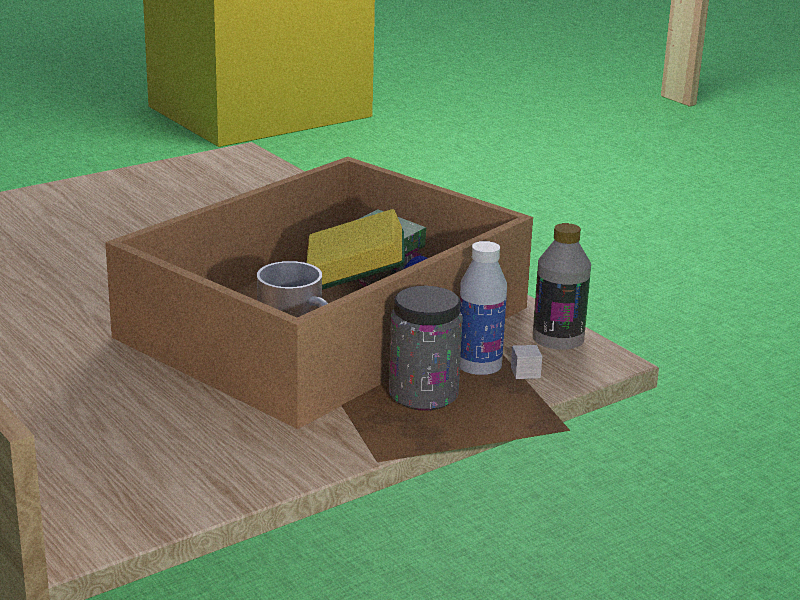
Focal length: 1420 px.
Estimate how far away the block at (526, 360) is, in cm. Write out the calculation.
Actual span ≈ 3.7 cm
Edges: (526, 345), (526, 378)
Span in the image = 378 - 345 = 33 px
Distance from the camera = focal length * actual span / span in the image = 1420 * 3.7 / 33 = 159.2 cm
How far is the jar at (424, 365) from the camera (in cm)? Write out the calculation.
Actual span ≈ 13.1 cm
Edges: (422, 410), (428, 286)
Span in the image = sqrt((428 - 422)^2 + (410 - 286)^2) = 124 px
Distance from the camera = focal length * actual span / span in the image = 1420 * 13.1 / 124 = 150.0 cm
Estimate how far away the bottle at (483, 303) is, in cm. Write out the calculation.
Actual span ≈ 15.1 cm
Edges: (483, 241), (483, 374)
Span in the image = 374 - 241 = 133 px
Distance from the camera = focal length * actual span / span in the image = 1420 * 15.1 / 133 = 161.2 cm
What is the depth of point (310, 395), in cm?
146.1
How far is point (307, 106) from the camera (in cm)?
424.7
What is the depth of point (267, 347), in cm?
145.3
